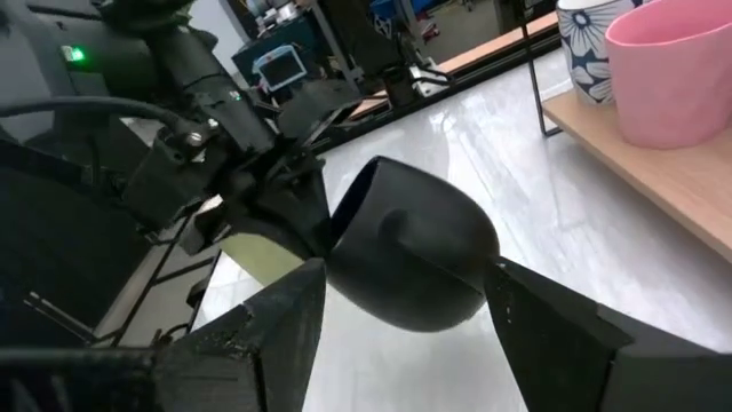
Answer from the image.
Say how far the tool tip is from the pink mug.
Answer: 0.273 m
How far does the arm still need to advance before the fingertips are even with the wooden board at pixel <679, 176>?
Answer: 0.177 m
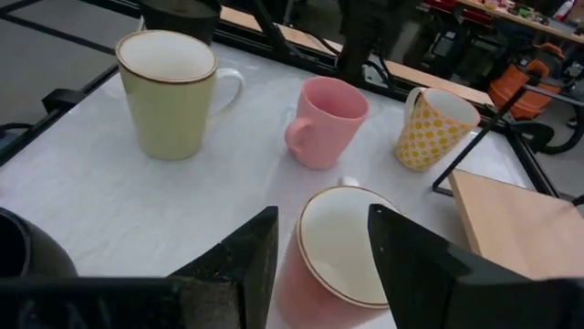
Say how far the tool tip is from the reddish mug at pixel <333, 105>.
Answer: 0.304 m
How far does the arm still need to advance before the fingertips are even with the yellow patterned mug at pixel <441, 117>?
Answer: 0.284 m
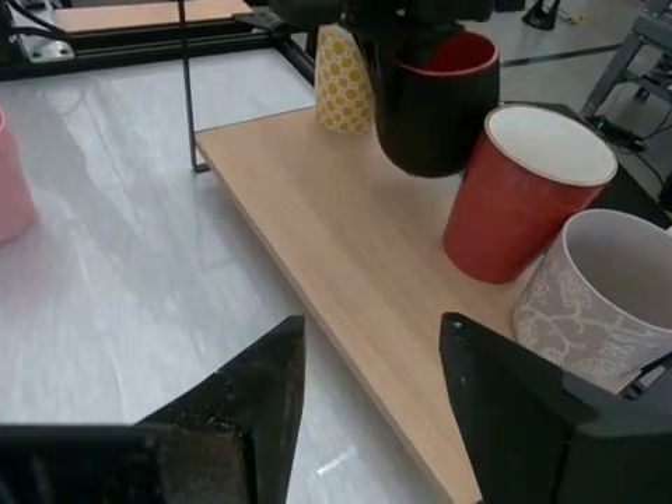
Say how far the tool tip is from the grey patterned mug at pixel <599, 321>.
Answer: 0.213 m
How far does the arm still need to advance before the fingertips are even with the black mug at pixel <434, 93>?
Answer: 0.258 m
